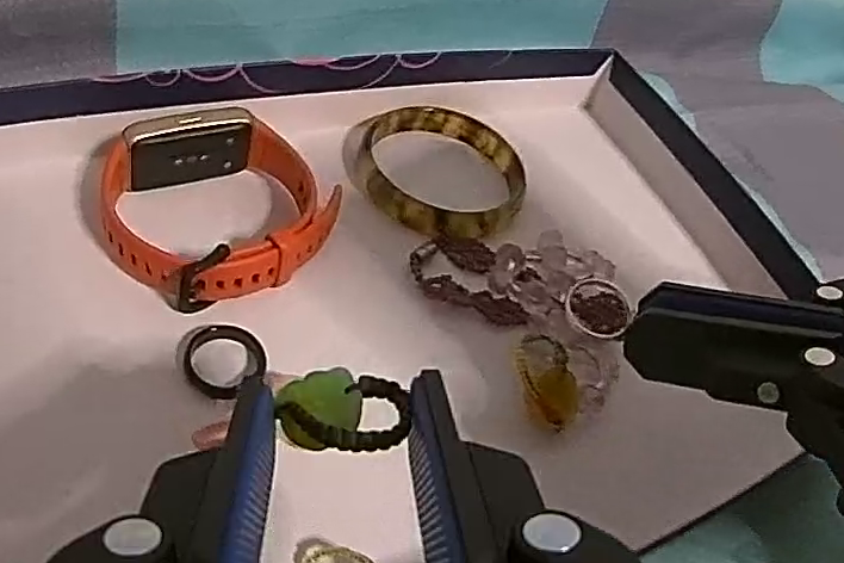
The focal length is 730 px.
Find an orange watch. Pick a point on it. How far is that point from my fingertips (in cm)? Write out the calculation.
Where the fingertips would meet: at (335, 400), depth ≈ 13.1 cm
Orange watch: at (188, 147), depth ≈ 22.6 cm
Ahead = object depth − fingertip depth = 22.6 − 13.1 = 9.5 cm
Right of the fingertips ≈ -4.6 cm
Down from the fingertips ≈ -5.4 cm
Distance = √(ahead² + right² + down²) = √(9.5² + (-4.6)² + (-5.4)²) = 11.9 cm
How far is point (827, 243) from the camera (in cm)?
28.2
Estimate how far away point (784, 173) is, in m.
0.318
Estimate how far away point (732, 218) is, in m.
0.252
